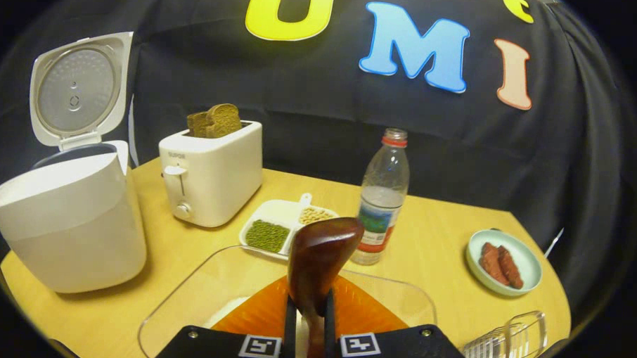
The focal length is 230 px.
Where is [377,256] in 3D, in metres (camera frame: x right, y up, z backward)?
(0.092, -0.136, -0.326)

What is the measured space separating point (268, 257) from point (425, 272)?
25.5cm

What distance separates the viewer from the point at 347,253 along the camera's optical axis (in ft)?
0.279

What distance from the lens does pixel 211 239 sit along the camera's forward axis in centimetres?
33.1

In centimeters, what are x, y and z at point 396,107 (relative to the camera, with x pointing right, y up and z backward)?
(23.9, 24.2, -62.5)

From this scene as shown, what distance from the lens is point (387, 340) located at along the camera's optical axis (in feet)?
0.203

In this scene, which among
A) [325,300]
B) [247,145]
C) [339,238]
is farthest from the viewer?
[247,145]

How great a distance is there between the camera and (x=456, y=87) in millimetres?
554

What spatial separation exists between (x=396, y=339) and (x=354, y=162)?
26.50 inches

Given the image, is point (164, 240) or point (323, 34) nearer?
point (164, 240)

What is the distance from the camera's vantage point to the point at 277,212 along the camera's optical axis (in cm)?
42.0

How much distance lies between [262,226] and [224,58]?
2.035 ft

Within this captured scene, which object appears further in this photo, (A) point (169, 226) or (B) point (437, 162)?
(B) point (437, 162)

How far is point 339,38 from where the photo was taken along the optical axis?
56.1cm

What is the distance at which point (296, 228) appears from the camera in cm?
37.8

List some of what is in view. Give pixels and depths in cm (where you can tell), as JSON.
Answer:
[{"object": "wooden spoon", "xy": [317, 268], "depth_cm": 8.6}, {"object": "rice cooker", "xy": [67, 219]}, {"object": "clear tray", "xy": [187, 296]}]

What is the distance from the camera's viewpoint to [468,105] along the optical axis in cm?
56.3

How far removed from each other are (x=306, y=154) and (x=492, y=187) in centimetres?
67.4
